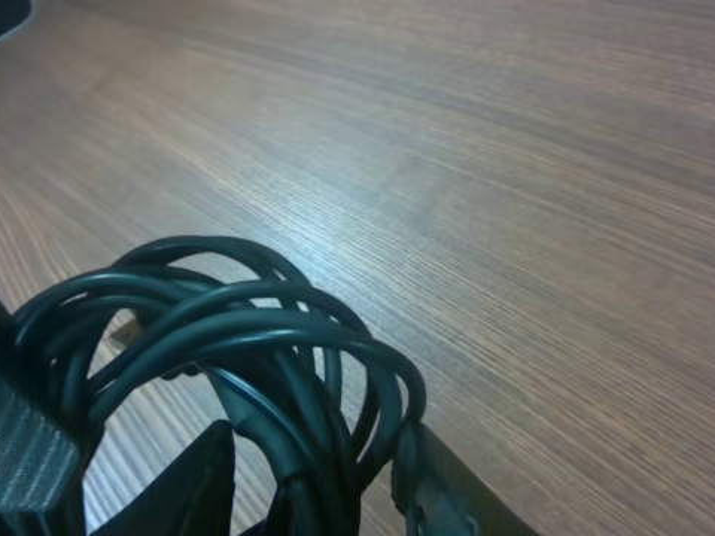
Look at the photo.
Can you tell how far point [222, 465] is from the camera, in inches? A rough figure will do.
~3 inches

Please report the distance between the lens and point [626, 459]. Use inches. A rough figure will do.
~9 inches

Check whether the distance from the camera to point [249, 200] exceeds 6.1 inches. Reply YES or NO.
YES

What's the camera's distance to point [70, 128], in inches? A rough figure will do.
~18 inches

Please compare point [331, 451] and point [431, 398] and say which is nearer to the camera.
point [331, 451]

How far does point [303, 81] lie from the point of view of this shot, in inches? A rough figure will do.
~16 inches

